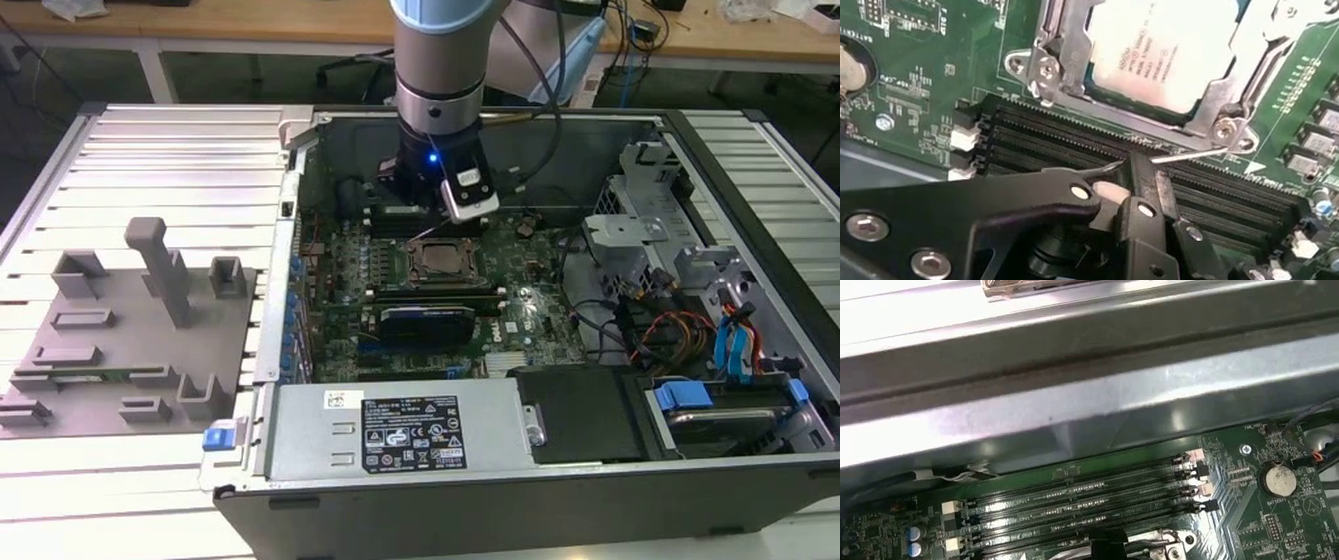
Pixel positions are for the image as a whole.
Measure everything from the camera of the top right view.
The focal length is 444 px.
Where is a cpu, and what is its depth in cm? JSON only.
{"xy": [1175, 36], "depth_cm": 14.7}
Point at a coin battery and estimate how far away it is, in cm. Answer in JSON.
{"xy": [846, 64], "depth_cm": 17.1}
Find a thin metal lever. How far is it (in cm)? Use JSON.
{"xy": [1194, 155], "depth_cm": 18.4}
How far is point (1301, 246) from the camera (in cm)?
18.8
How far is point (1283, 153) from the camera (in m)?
0.180
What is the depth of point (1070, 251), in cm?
10.9
